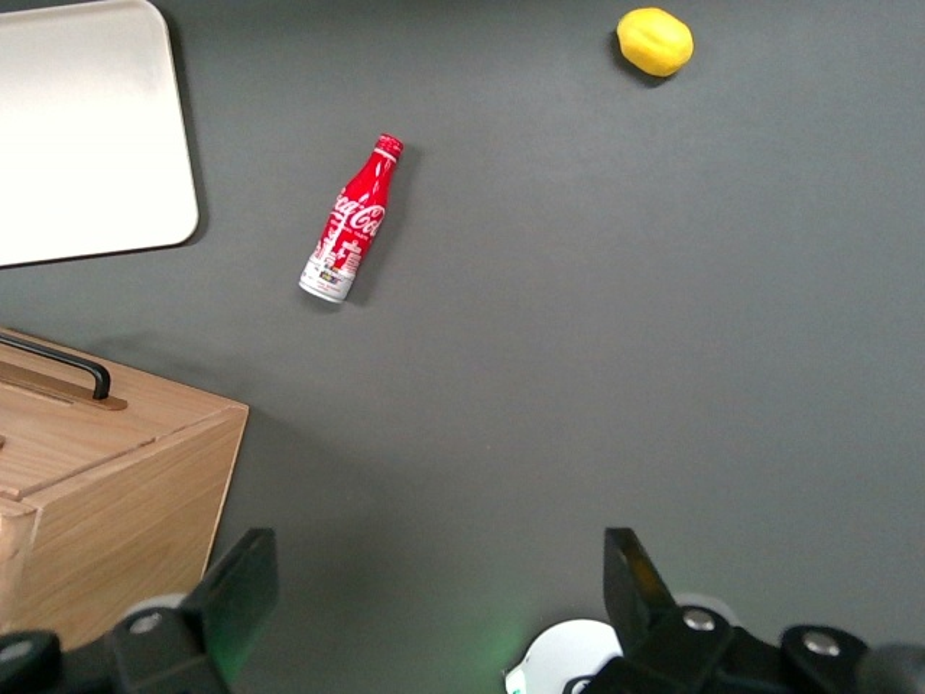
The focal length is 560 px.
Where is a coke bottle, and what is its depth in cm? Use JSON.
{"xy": [357, 213], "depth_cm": 58.6}
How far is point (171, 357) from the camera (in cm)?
64.5
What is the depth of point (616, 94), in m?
0.60
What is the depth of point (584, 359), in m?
0.63
